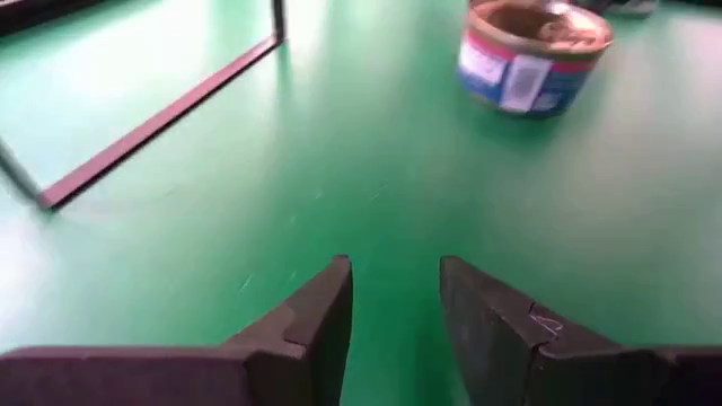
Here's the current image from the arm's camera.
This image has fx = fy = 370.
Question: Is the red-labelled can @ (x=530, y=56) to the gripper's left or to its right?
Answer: right

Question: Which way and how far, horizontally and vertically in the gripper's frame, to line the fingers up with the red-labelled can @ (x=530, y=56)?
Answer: right: 0.082 m; up: 0.065 m

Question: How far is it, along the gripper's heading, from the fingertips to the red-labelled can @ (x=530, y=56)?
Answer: 0.122 m

